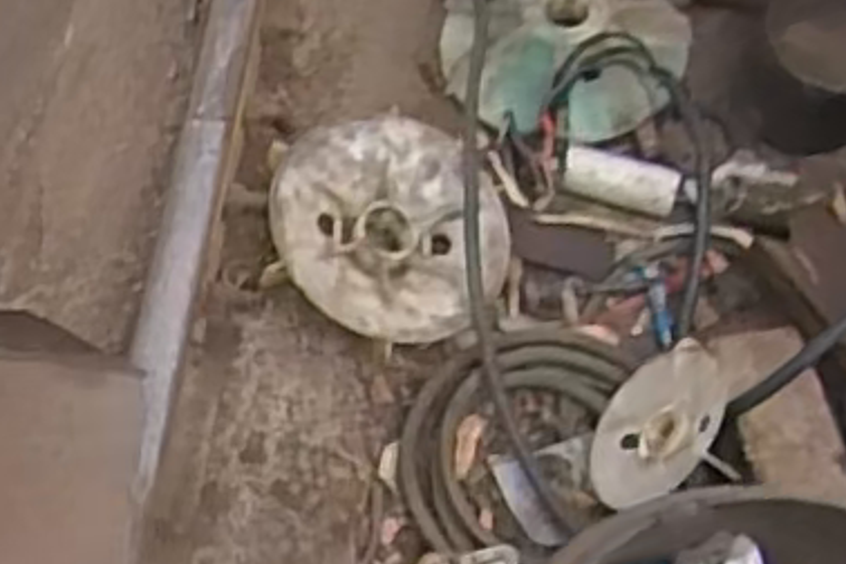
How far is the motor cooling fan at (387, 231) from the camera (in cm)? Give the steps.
Opposite edges: (269, 231), (510, 231)
Physical span: about 20.5 cm
Span in pixels = 510 - 269 = 241 px
Focal length: about 1280 px
Distance from the camera = focal length * physical span / span in pixels = 1280 * 20.5 / 241 = 108.9 cm
